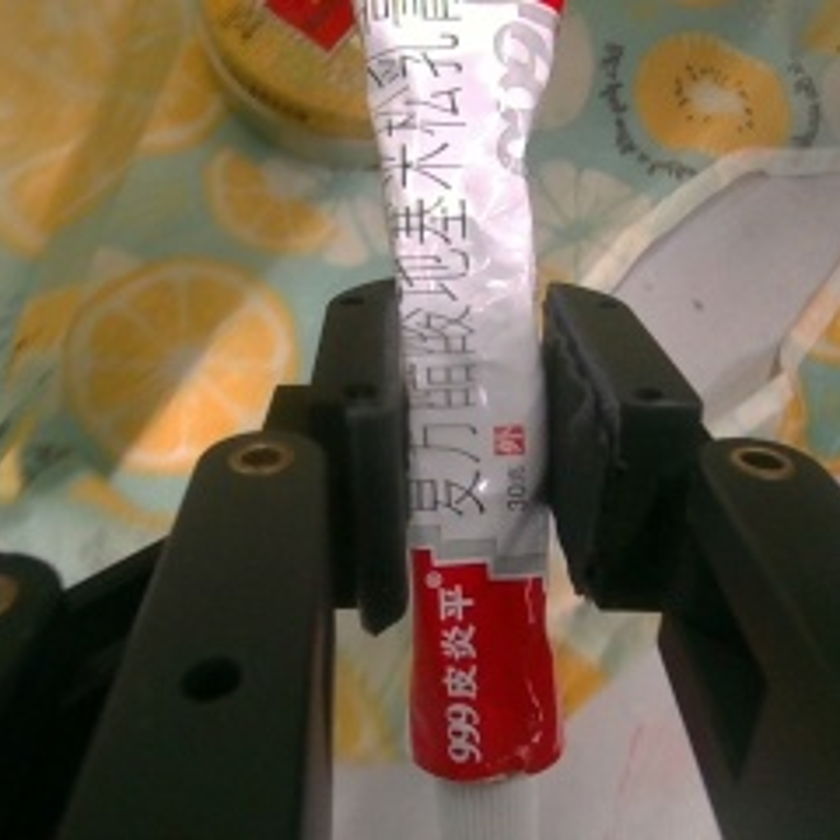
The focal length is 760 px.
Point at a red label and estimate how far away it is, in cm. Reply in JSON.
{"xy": [484, 701], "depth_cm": 8.9}
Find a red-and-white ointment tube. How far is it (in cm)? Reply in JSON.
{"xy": [460, 50], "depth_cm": 8.5}
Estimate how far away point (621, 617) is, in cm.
17.9
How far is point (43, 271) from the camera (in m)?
0.127
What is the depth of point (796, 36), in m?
0.225
